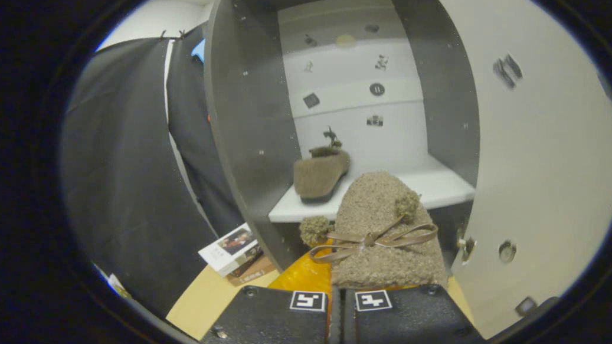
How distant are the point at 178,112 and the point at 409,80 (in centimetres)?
99.8

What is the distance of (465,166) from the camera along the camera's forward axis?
24.4cm

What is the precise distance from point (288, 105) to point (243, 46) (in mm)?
221

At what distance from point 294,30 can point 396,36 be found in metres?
0.281

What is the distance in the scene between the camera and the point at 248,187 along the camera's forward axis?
28.9cm

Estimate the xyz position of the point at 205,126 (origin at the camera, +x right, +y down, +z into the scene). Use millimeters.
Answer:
(-465, -230, 776)

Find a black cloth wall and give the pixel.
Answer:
(126, 186)

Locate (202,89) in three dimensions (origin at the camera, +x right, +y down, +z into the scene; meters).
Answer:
(-0.503, -0.428, 0.729)

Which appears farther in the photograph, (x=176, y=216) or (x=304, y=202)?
(x=176, y=216)

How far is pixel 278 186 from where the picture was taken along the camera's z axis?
1.253 ft

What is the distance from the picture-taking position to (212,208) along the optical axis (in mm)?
925

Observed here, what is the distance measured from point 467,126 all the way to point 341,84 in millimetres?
322

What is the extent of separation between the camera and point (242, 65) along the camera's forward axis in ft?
0.929

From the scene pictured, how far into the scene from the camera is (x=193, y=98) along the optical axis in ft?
2.456

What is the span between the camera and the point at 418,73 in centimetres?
36.2

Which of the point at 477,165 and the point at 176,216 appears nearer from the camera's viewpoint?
the point at 477,165

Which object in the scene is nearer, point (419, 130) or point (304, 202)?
point (304, 202)

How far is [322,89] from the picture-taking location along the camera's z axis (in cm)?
45.1

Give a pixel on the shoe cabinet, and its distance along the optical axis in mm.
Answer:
(249, 104), 310 mm
